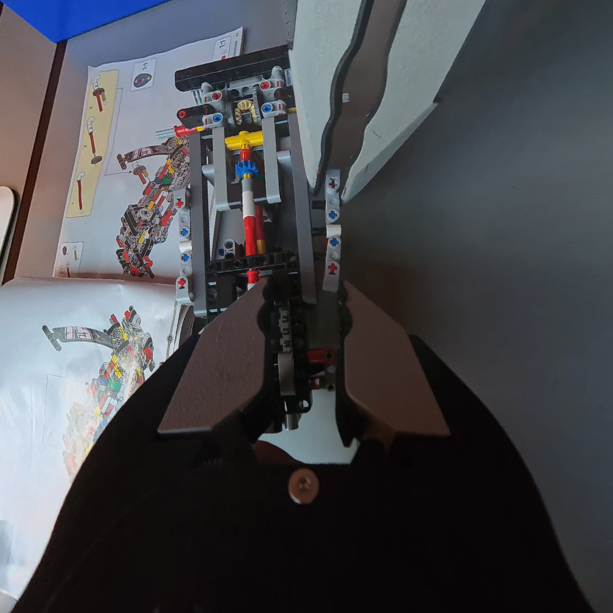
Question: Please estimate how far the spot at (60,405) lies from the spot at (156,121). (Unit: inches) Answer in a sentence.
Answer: The actual distance between the spot at (60,405) and the spot at (156,121) is close to 10.9 inches.

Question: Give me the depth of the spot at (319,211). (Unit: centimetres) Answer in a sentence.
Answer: The spot at (319,211) has a depth from the camera of 19.4 centimetres.

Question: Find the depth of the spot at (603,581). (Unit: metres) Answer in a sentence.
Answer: Looking through the camera, the spot at (603,581) is about 0.124 metres away.

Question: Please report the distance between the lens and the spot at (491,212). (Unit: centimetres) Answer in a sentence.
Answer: The camera sees the spot at (491,212) at a depth of 16.1 centimetres.

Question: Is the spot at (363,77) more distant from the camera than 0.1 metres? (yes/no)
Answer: Yes

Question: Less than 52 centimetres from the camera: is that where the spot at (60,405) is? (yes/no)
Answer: Yes

